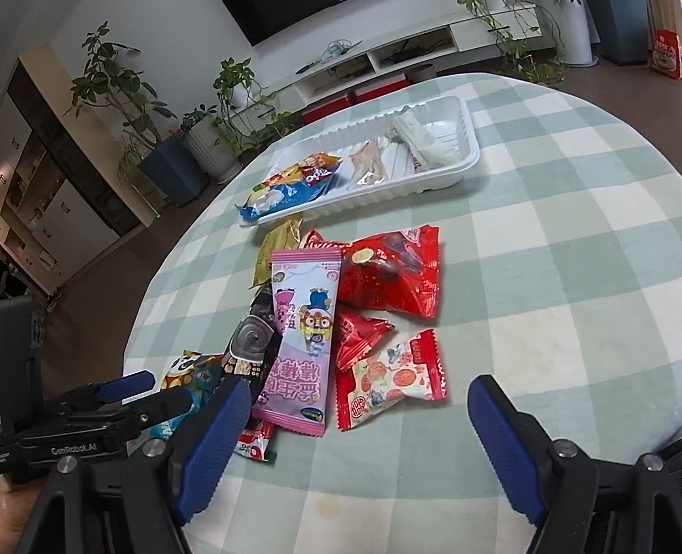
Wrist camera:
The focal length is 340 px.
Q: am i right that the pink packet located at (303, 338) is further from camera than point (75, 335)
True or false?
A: false
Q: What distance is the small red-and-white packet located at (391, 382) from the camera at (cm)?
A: 17.8 cm or so.
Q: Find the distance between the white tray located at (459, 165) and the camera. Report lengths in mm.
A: About 261 mm.
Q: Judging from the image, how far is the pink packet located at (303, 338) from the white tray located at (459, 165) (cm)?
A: Around 18.8 cm, point to point.
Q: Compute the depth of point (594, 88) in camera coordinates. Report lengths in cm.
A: That's 115.2 cm.
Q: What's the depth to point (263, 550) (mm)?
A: Depth: 151 mm.
